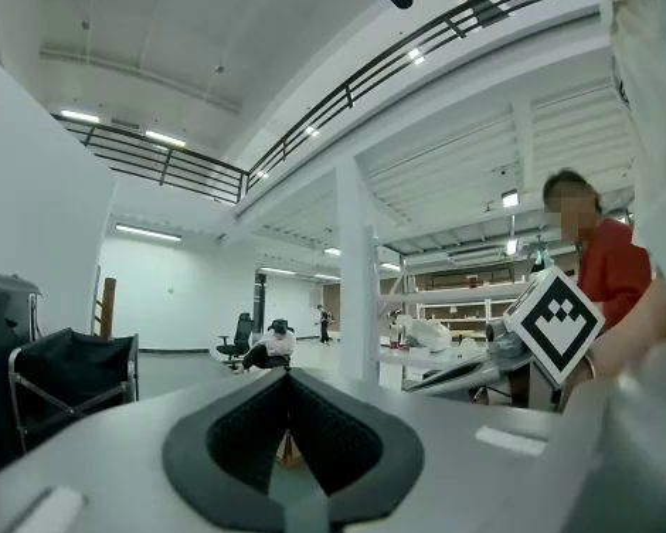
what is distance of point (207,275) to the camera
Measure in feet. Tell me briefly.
Relative to the camera, point (207,275) sits at a depth of 13.1 ft.
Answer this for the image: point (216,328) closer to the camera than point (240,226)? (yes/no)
No
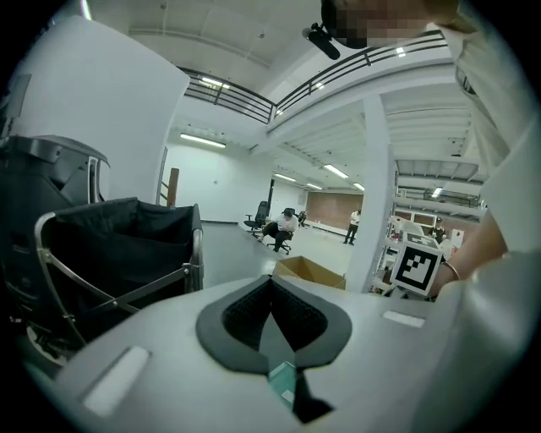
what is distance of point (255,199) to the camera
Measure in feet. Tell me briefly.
Relative to the camera, point (255,199) sits at a depth of 14.2 ft.
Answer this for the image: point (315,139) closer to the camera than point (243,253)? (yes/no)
No
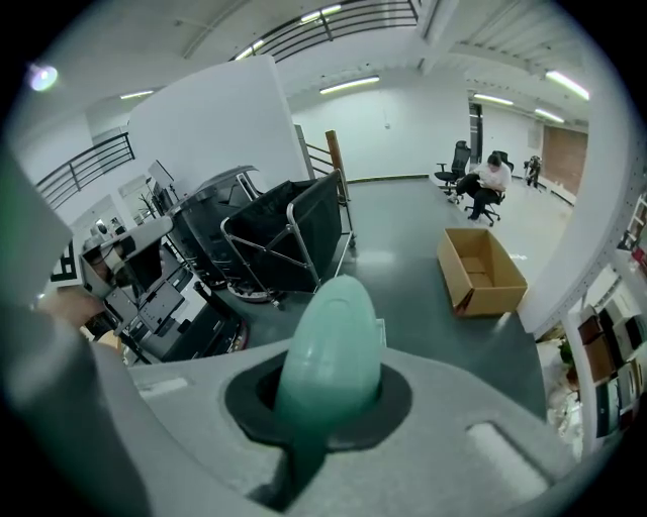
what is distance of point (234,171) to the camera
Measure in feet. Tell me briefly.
Relative to the camera, point (234,171) sits at a depth of 3.0 ft.
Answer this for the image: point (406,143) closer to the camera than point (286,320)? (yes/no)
No
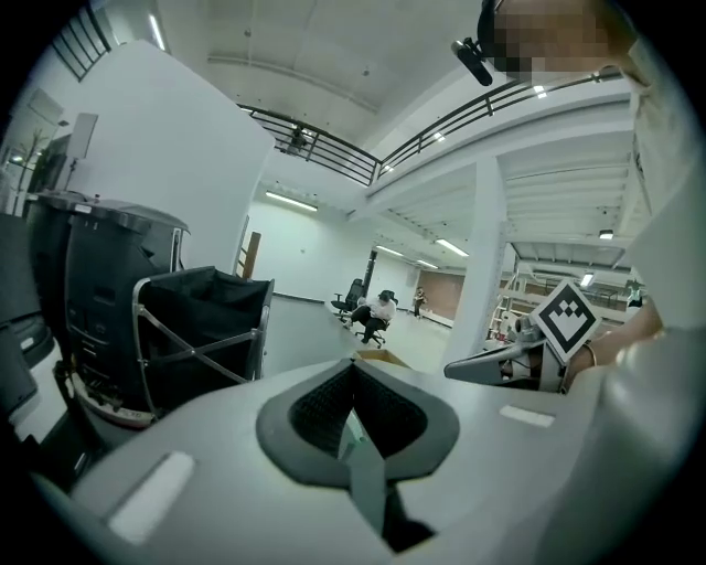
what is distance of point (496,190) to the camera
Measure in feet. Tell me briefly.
Relative to the camera, point (496,190) sits at a depth of 3.4 ft.
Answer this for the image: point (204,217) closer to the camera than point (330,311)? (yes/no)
Yes
